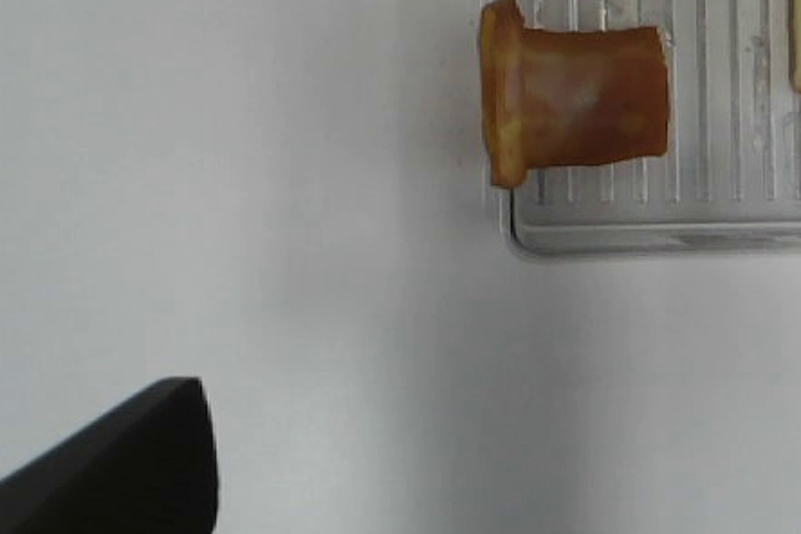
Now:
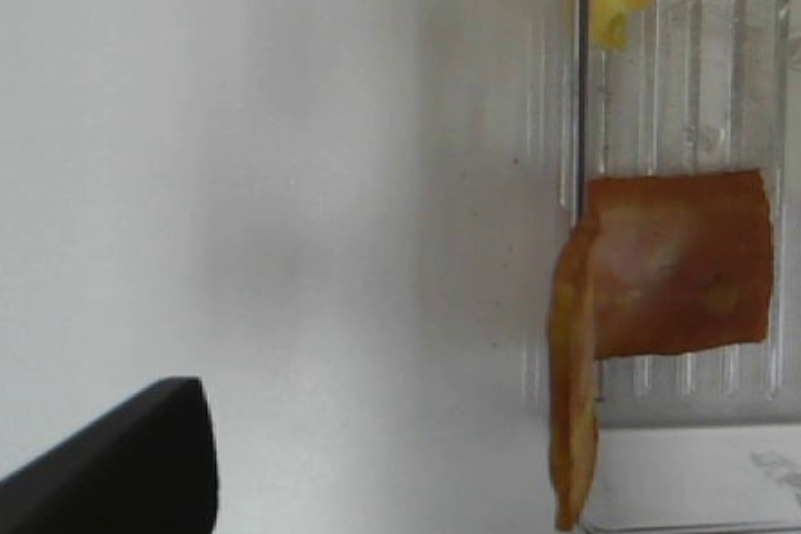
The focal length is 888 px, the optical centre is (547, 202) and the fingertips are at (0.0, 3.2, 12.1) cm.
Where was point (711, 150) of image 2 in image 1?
[619, 14]
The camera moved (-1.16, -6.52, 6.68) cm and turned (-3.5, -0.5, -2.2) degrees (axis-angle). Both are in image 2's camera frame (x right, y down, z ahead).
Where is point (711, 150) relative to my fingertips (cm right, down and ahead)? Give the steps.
Same point in image 1: (619, 14)
Lens distortion: small
Corrected for the turn = (619, 14) rotated by (3.5, 0.5, 2.2) degrees = (636, -41)
Shift in y = -41 − 150 = -191 px
Pixels from centre = -41 − 202 = -243 px
Depth = (focal length × move down − pixels from centre × move ahead) / shift = (888 × (-6.52) − (-243) × 6.68) / (-191) = (-5789.76 − (-1623.24)) / (-191) = -4166.52 / (-191) = 21.8 cm
Right of the camera = (x − centre x) × depth / focal length = (711 − 547) × 21.8 / 888 = 4.0 cm
Down from the camera = (y − centre y) × depth / focal length = (150 − 202) × 21.8 / 888 = -1.3 cm
Offset = (right, down, depth) − fingertips = (4.0, -1.3, 21.8) − (0.0, 3.2, 12.1) = (4.0, -4.5, 9.7) cm
Would the fingertips close on that exact spot? no
